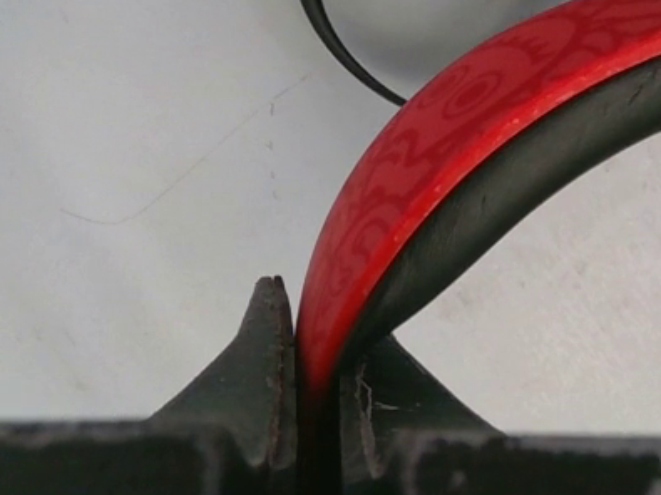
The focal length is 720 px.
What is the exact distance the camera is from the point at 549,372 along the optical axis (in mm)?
386

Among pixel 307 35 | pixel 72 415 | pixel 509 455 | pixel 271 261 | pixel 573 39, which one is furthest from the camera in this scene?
pixel 72 415

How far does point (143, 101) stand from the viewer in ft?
1.29

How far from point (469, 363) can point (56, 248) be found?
24.6 cm

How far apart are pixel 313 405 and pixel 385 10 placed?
307 millimetres

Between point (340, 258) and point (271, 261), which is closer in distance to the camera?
point (340, 258)

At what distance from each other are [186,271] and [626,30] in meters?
0.35

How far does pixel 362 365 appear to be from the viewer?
97 mm

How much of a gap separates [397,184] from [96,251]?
0.35m

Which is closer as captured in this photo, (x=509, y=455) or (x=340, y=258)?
(x=509, y=455)

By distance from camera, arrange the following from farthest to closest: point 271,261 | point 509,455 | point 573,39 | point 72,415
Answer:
point 72,415, point 271,261, point 573,39, point 509,455

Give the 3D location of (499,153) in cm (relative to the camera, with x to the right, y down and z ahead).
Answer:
(2.2, -1.2, 9.1)

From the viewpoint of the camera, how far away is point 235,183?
1.290ft

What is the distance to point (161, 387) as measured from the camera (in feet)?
1.42

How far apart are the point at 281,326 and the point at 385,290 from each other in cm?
2.3

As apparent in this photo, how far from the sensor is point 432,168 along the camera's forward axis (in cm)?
9.2

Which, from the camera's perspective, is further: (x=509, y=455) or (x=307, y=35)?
(x=307, y=35)

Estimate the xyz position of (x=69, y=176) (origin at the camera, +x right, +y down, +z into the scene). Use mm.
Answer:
(-149, -41, 411)

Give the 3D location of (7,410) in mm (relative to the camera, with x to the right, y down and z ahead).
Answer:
(-202, 102, 456)

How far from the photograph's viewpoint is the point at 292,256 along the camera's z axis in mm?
397

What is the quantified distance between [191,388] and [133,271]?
0.34 meters

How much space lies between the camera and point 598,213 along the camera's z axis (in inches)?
14.23

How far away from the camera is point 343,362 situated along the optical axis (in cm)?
9.6
